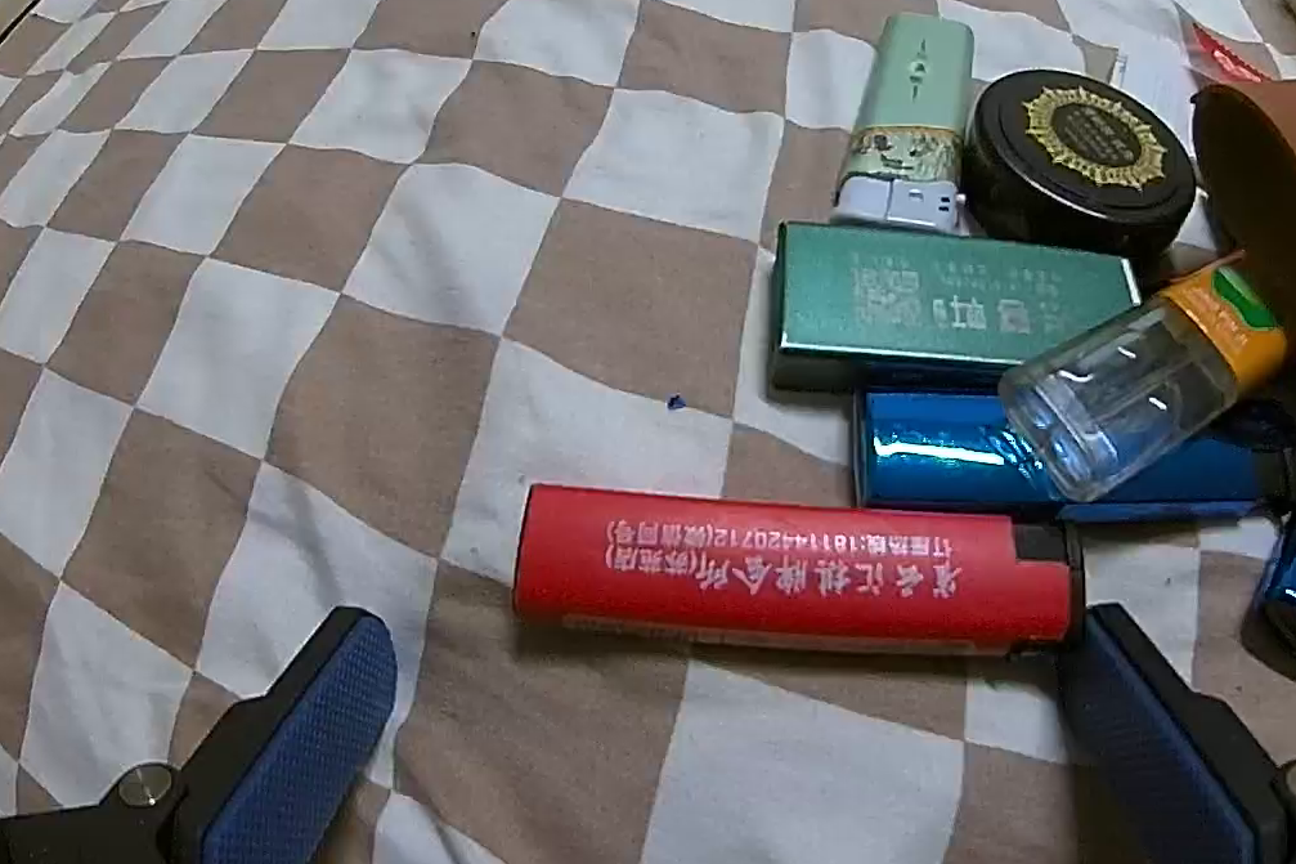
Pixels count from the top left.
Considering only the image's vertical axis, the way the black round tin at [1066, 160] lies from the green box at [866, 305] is up.
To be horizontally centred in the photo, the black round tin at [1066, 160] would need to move left.
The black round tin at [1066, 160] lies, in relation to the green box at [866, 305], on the right side of it in the image.
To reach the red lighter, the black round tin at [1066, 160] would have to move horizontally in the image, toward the left.
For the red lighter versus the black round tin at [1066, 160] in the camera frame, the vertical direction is down.
